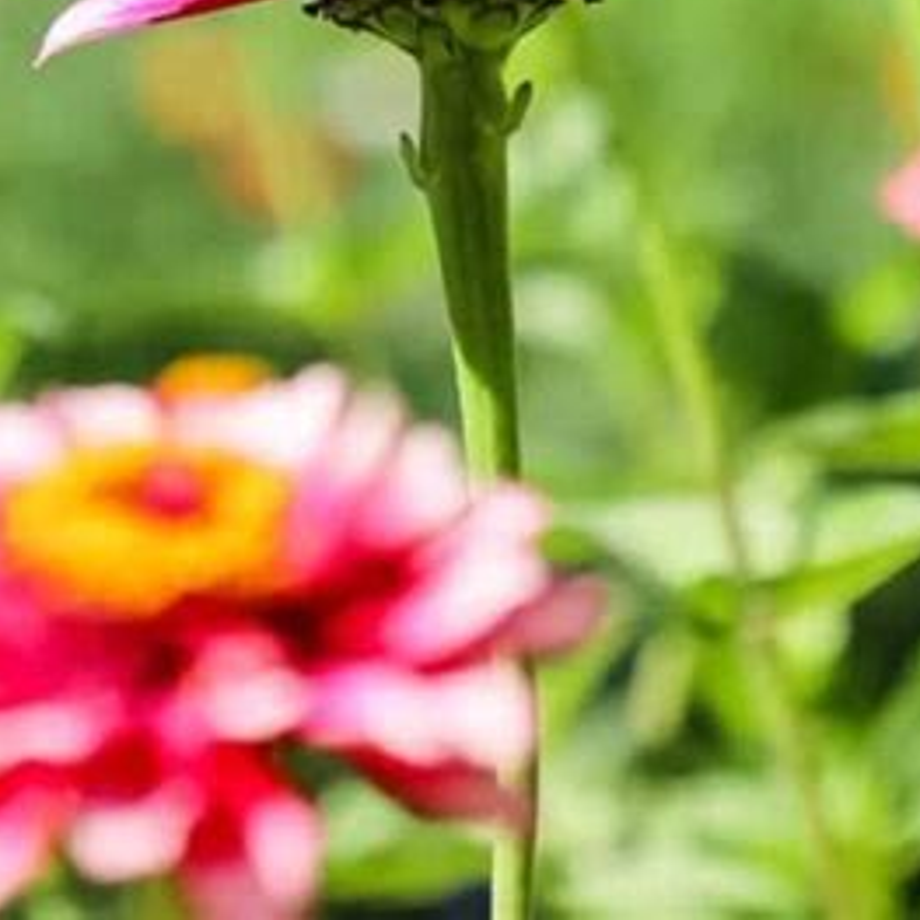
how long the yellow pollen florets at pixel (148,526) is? Probably 0.025m.
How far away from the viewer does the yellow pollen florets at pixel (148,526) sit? It's about 0.495m away.
